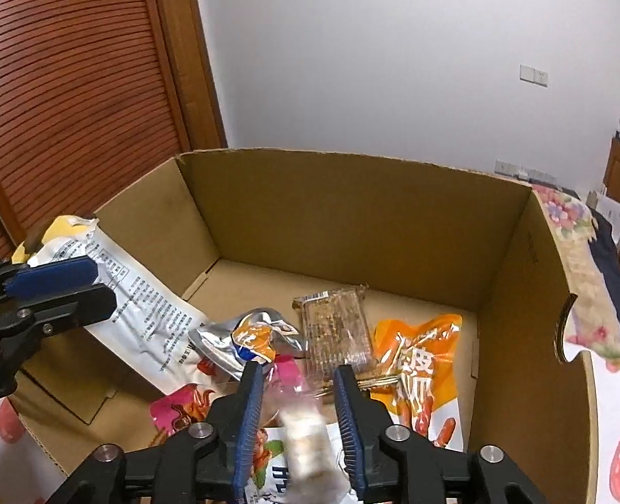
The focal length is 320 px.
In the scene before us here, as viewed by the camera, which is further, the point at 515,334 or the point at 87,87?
the point at 87,87

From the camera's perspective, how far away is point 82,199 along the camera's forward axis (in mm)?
717

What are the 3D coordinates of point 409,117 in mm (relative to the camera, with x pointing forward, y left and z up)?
(1693, -589, 808)

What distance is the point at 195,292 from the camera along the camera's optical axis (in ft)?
0.996

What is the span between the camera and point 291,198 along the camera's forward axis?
263mm

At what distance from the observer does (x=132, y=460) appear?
58 mm

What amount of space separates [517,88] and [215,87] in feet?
6.260

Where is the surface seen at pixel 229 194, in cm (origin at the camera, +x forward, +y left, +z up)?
(28.5, 7.4, 5.5)

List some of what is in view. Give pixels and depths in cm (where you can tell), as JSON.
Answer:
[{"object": "large white bag", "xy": [147, 310], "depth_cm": 19.7}, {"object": "orange packet", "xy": [418, 361], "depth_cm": 19.9}, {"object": "brown bar", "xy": [336, 330], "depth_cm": 22.0}, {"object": "slatted wooden door", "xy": [49, 105]}, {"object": "open cardboard box", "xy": [357, 207], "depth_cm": 24.4}]

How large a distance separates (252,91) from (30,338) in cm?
213.5

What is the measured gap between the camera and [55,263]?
0.462ft

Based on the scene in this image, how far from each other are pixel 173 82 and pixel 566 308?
3.967ft

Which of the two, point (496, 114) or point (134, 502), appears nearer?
point (134, 502)

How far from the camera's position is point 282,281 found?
306 millimetres

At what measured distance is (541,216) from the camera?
0.151 meters

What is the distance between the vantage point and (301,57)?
1658 mm

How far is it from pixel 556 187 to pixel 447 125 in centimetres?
80.5

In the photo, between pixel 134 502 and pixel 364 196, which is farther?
pixel 364 196
